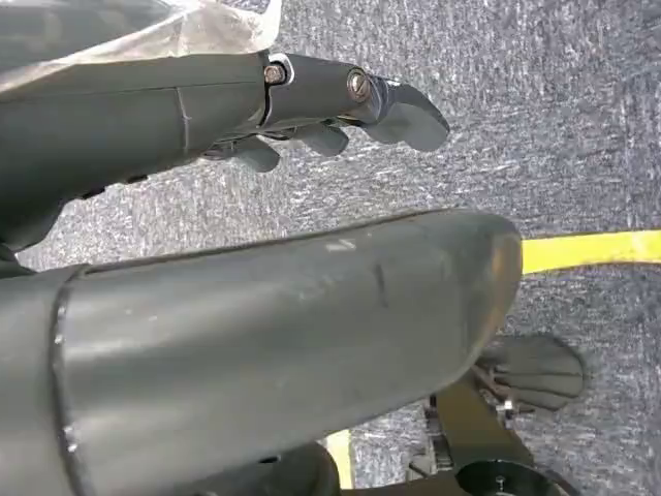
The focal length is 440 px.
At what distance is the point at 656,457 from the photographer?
0.503 meters

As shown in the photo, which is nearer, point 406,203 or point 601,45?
point 601,45

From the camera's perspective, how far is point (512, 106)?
1.872ft

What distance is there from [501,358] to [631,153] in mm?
286

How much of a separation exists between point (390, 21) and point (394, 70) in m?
0.073

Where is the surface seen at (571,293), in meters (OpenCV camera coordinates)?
(0.293, 0.056, 0.541)

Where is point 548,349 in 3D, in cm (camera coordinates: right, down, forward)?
(26.9, 12.5, 54.6)

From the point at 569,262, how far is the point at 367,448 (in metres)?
0.417

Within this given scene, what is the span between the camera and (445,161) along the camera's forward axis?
2.032 ft

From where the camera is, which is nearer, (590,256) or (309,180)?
(590,256)

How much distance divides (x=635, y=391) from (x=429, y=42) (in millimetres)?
514

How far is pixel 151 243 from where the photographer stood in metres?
0.956

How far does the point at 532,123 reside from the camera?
0.560 m

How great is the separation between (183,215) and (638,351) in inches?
31.02

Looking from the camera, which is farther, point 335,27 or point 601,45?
point 335,27

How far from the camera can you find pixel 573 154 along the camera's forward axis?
53.7 centimetres

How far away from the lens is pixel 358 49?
26.78 inches

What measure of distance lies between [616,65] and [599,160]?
0.109 m

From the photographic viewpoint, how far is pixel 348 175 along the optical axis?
703 mm

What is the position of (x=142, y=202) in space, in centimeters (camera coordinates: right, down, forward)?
(-41.7, -10.1, 96.9)

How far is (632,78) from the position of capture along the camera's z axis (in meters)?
0.505
